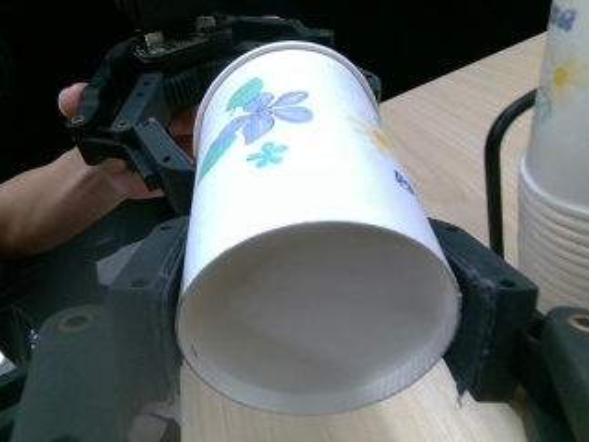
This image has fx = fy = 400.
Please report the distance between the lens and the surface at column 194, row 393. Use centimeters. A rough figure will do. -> The depth is 26 cm.
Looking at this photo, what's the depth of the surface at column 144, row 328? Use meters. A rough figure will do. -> Around 0.06 m.
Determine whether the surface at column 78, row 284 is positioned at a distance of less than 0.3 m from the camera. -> No.
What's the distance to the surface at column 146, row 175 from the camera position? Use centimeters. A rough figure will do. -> It's about 14 cm away.
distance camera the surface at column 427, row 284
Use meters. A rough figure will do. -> 0.06 m, roughly.
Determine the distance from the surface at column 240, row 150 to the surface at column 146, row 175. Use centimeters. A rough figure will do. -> Straight line: 8 cm.
